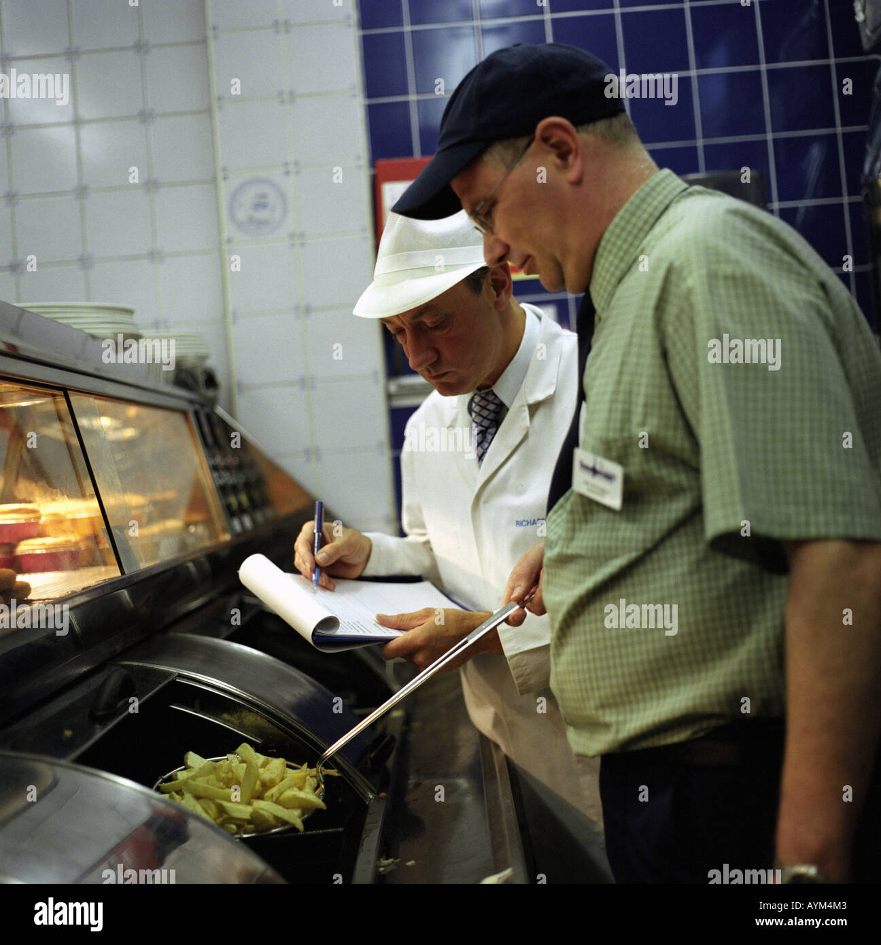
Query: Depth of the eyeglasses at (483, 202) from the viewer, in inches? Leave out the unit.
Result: 53.9
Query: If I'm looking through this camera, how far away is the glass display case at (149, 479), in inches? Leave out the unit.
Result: 84.0
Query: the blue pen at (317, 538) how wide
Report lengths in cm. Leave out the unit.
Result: 0.9
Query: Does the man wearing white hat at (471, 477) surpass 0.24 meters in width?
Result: yes
